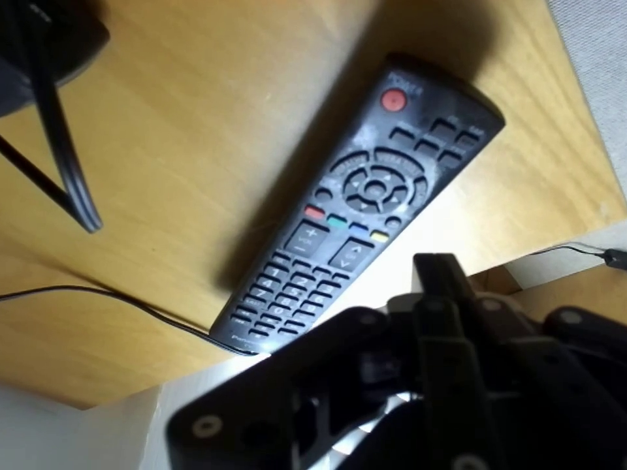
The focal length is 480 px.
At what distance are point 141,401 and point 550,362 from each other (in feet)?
1.452

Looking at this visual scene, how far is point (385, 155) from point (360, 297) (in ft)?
0.436

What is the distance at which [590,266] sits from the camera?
141.1cm

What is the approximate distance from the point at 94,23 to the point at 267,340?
18.3 cm

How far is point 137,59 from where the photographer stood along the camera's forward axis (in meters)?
0.179

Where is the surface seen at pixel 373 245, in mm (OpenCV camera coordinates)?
(27, 5, 211)

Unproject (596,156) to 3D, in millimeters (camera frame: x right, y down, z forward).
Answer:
(121, -34, 198)

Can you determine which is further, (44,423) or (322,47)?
(44,423)

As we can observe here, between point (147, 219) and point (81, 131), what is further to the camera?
point (147, 219)

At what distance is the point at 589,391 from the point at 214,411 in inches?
2.72

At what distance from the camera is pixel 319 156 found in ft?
0.680

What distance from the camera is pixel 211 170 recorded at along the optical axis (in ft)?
0.714

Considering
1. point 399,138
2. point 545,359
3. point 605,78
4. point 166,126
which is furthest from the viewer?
point 605,78

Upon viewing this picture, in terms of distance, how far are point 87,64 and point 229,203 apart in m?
0.090

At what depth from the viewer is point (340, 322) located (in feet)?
0.389

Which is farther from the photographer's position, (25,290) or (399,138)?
(25,290)

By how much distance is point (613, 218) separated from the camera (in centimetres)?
22.5

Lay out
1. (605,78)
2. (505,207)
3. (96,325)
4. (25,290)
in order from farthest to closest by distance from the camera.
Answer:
(605,78) → (96,325) → (25,290) → (505,207)

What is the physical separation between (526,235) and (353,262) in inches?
3.61

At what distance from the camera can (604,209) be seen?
0.723 feet

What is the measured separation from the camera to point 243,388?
0.317 ft

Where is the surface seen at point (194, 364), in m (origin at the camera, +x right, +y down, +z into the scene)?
(-0.089, 0.098, 0.368)

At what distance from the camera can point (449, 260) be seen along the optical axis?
159 millimetres
